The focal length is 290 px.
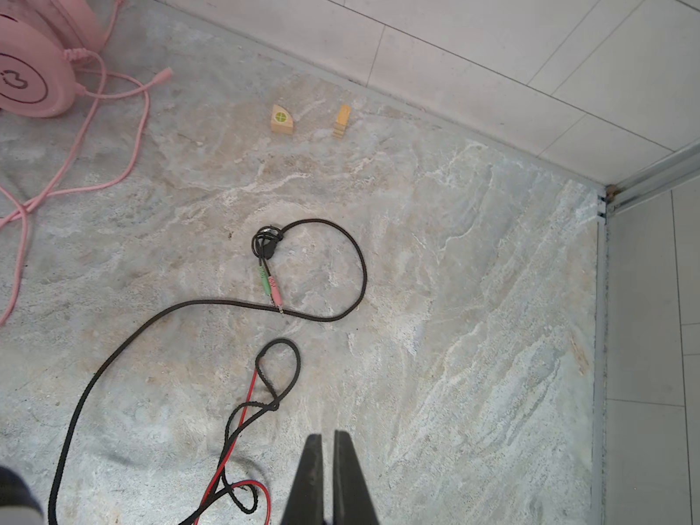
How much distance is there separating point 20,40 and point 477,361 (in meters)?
0.595

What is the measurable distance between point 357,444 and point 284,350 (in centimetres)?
12.9

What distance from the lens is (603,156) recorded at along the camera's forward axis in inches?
20.13

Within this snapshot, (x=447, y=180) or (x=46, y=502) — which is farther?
(x=447, y=180)

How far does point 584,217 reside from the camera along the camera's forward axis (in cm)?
49.9

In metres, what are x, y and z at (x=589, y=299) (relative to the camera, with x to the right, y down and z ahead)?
(0.344, 0.052, 0.454)

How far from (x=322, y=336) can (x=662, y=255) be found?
1.671 ft

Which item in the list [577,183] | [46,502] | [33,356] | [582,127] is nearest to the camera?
[46,502]

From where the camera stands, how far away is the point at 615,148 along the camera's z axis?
497mm

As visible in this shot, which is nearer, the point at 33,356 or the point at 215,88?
the point at 33,356

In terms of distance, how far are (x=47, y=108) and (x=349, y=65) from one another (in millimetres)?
399

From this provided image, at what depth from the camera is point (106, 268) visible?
314mm

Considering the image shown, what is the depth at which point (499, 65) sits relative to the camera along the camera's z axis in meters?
0.437

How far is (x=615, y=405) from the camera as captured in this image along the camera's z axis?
1.456 feet

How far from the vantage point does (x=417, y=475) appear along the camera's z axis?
0.327m

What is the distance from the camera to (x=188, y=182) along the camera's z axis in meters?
0.366

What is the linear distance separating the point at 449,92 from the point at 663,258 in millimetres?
385

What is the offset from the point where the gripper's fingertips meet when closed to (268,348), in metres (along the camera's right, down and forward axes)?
(-0.087, 0.037, 0.238)

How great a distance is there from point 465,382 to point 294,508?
14.19 inches

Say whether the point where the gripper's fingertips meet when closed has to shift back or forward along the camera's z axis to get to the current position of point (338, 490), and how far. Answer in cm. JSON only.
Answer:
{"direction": "back", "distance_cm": 2.4}

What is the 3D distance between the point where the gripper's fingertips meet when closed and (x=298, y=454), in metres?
0.260

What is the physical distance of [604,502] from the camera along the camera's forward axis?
404 millimetres

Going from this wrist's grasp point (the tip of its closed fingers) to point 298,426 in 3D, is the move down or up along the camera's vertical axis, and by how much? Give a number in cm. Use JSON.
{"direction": "down", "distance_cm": 11.4}

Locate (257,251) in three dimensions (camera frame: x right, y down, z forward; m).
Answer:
(-0.114, -0.011, 0.352)

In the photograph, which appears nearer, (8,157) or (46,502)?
(46,502)

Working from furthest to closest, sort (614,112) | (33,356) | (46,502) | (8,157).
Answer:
(614,112)
(8,157)
(33,356)
(46,502)

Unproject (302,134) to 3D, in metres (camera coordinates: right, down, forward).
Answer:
(-0.070, -0.167, 0.425)
